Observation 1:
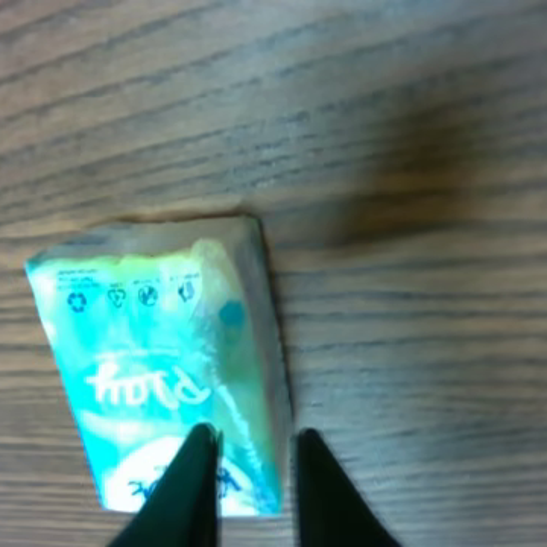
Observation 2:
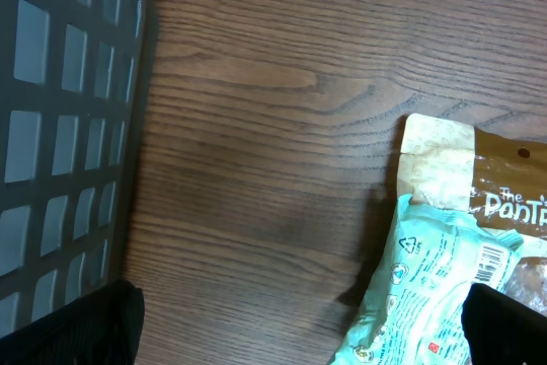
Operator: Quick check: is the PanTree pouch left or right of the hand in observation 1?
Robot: left
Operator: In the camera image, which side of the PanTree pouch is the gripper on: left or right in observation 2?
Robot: left
